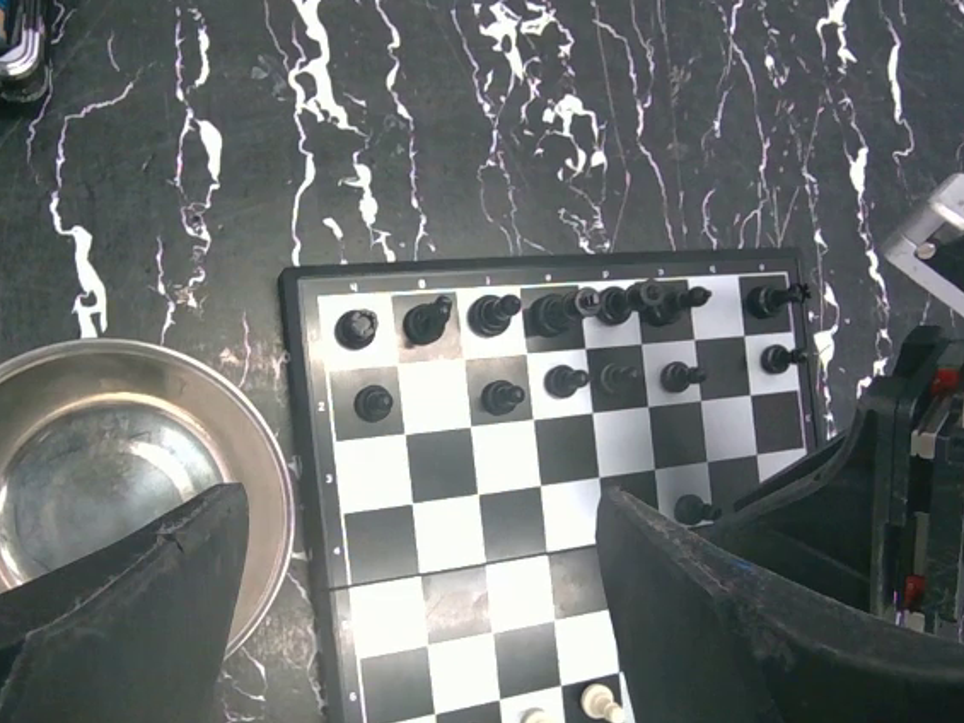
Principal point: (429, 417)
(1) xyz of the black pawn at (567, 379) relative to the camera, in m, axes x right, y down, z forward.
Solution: [0.064, -0.018, 0.345]
